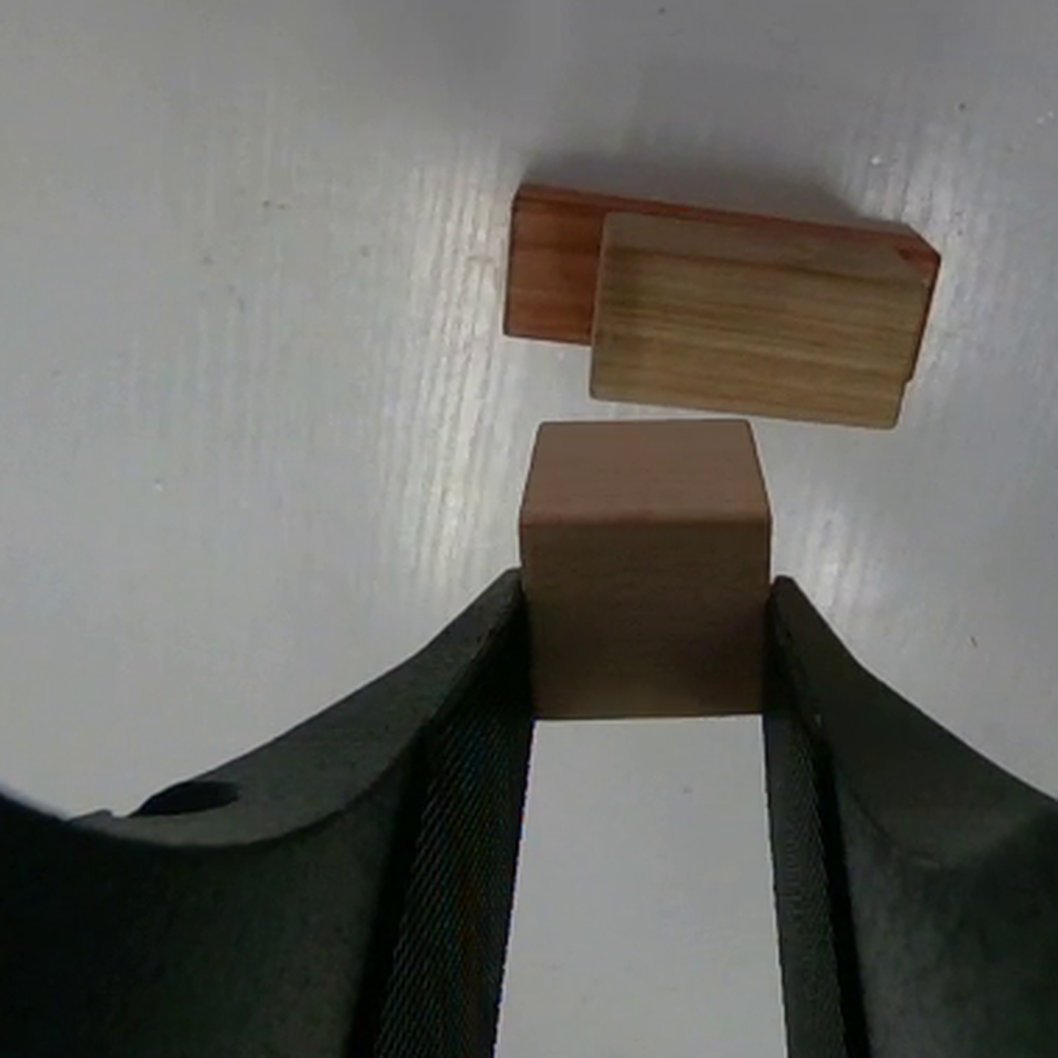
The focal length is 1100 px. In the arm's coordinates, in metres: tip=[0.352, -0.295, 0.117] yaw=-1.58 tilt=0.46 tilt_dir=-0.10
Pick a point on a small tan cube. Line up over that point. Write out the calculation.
Small tan cube: at (646, 520)
Spot straight below the gripper: (650, 594)
Error right in the image ≈ 0.000 m
Error up in the image ≈ 0.019 m
Image right, in the arm's axes = (cos(yaw), sin(yaw)) = (cos(-1.58), sin(-1.58)) = (-0.009, -1.000)
Image up, in the arm's axes = (-sin(yaw), cos(yaw)) = (1.000, -0.009)
Move = error right × image right + error up × image up = 0.000 × (-0.009, -1.000) + 0.019 × (1.000, -0.009) = (0.019, 0.000) m
Goal = tip + move = (0.352, -0.295) + (0.019, 0.000) = (0.371, -0.295) m
Distance to move = √(0.019² + 0.000²) = 0.019 m
Already lined up (within 0.02 m)? 0.019 < 0.02, so yes
